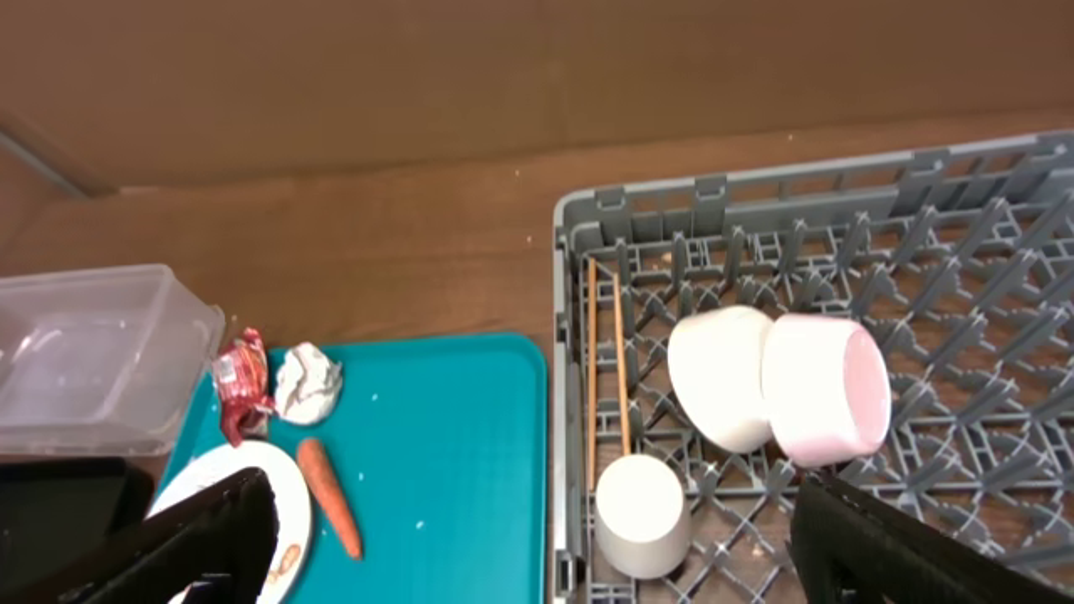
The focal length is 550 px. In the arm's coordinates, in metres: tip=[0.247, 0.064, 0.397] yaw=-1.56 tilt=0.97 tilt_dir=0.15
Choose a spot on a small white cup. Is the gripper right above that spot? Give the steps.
Small white cup: pixel (643, 510)
Where the gripper would land: (632, 592)
Error right in the image ~ 0.015 m
Error up in the image ~ 0.043 m
Image right, in the arm's axes = (cos(yaw), sin(yaw)) = (cos(-1.56), sin(-1.56)) = (0.011, -1.000)
Image up, in the arm's axes = (-sin(yaw), cos(yaw)) = (1.000, 0.011)
Move = error right * image right + error up * image up = 0.015 * (0.011, -1.000) + 0.043 * (1.000, 0.011) = (0.043, -0.015) m
New position = tip + move = (0.247, 0.064) + (0.043, -0.015) = (0.290, 0.049) m
Length of the move = sqrt(0.043**2 + (-0.015)**2) = 0.046 m
Lined up (within 0.02 m)? 0.046 >= 0.02, so no
